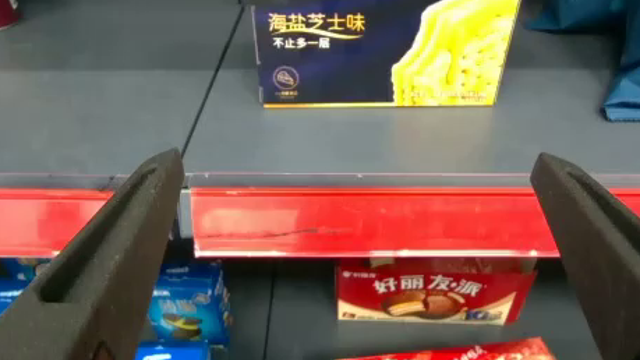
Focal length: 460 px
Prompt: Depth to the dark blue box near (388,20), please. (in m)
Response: 0.284 m.

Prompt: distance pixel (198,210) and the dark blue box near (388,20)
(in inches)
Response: About 6.5 in apart.

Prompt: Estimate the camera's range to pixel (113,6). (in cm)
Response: Approximately 49.7 cm.

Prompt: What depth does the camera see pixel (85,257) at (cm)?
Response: It's roughly 8.6 cm from the lens.

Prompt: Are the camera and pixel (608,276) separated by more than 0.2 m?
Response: No

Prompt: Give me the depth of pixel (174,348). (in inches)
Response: It's roughly 19.6 in from the lens.

